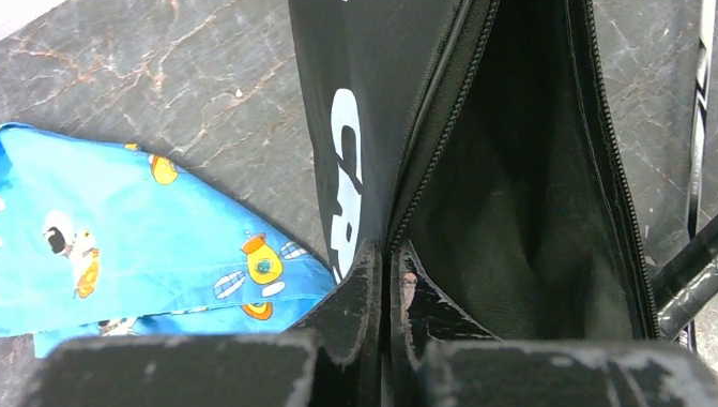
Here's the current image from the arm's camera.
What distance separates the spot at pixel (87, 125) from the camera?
Approximately 15.6 inches.
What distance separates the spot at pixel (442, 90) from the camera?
Approximately 4.5 inches.
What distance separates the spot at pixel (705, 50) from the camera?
Approximately 10.2 inches.
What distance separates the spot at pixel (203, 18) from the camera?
Approximately 14.5 inches.
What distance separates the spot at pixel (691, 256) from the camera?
Approximately 9.1 inches.
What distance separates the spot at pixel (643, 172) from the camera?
Approximately 10.6 inches.
